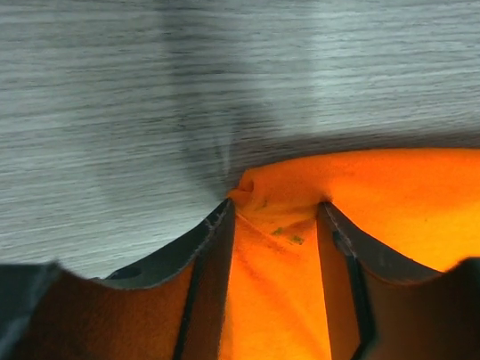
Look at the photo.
The orange cloth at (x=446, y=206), left or right of the fingertips, and how much in centimetres? Format: JSON Use signs: + is right. Answer: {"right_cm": 8.1}
camera to the orange cloth distance pls
Give it in centimetres. Format: JSON Answer: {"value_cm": 16.9}
